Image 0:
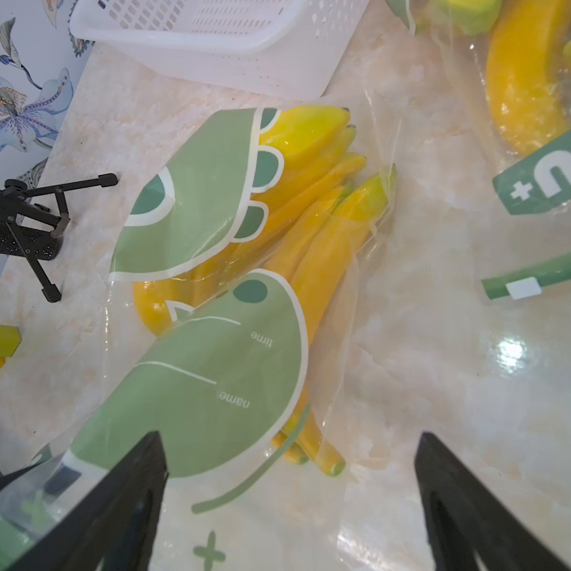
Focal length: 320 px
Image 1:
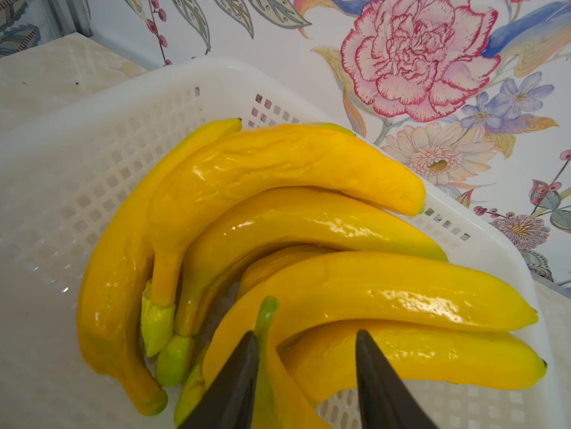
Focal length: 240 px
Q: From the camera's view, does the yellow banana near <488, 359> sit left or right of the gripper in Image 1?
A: Right.
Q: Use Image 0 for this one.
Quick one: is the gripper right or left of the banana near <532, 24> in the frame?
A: Left.
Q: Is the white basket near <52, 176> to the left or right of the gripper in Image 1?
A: Left.
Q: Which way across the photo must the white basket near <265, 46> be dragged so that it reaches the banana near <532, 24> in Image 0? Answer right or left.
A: Right.
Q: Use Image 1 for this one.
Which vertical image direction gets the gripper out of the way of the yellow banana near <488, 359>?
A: Up.
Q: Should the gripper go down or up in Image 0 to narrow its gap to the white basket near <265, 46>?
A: Up.
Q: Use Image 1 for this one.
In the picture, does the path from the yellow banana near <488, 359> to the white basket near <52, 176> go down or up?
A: Up.
